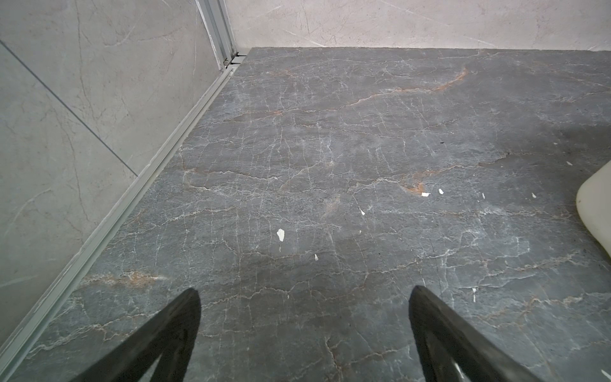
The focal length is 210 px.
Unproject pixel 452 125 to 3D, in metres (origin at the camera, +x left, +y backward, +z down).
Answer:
(-0.163, -0.235, -0.063)

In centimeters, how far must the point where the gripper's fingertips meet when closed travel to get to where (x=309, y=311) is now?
5.6

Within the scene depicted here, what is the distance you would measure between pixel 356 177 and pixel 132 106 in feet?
0.951

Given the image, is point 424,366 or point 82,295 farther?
point 82,295

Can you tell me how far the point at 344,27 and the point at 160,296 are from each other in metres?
0.419

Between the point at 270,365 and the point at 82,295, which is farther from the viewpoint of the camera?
the point at 82,295

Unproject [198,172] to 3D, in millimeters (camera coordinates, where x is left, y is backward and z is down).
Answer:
(114, -229, -14)

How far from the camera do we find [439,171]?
0.200 metres

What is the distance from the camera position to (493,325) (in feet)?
0.431

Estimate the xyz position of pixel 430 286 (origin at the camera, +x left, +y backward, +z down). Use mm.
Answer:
(-86, -146, 64)

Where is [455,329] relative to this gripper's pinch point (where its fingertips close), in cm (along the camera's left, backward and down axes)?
(-4.8, 2.7, -0.7)

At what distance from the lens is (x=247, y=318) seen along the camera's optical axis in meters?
0.144

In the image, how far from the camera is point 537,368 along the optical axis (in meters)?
0.119

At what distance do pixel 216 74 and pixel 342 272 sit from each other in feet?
1.312

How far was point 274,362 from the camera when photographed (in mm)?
130

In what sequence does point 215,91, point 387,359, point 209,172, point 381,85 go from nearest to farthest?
point 387,359 → point 209,172 → point 381,85 → point 215,91

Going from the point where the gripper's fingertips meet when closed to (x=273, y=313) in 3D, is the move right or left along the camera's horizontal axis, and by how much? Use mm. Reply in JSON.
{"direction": "left", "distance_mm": 21}

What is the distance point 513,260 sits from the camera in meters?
0.151

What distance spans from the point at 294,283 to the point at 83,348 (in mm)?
145

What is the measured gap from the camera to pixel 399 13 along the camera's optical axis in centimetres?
33.2

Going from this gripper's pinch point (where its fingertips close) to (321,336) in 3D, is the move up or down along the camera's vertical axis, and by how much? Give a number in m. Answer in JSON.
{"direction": "down", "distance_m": 0.039}

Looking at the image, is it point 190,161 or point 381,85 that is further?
point 381,85

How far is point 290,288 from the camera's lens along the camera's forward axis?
0.153 meters

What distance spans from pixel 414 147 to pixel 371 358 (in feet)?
0.585

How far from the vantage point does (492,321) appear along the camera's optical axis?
0.133 m

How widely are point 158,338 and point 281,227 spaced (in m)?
0.114

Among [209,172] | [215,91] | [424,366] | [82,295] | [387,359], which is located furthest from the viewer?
[215,91]
